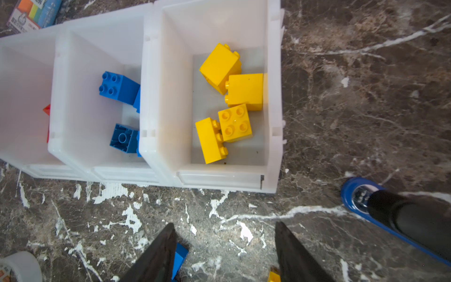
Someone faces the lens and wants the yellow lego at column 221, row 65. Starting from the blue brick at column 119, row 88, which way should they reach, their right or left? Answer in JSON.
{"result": "left"}

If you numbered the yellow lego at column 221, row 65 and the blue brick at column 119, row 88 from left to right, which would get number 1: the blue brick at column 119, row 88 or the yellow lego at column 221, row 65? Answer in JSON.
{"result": "the blue brick"}

